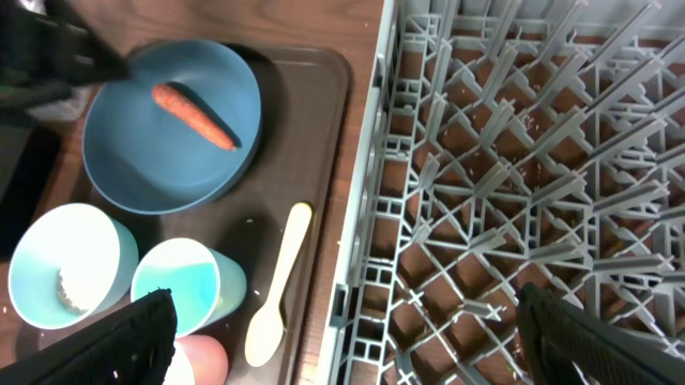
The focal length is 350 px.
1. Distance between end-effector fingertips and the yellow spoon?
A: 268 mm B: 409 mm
A
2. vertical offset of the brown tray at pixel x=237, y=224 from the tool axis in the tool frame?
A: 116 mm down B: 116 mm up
A
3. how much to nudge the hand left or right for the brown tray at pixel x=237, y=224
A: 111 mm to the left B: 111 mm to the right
A
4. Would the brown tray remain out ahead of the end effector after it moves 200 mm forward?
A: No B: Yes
B
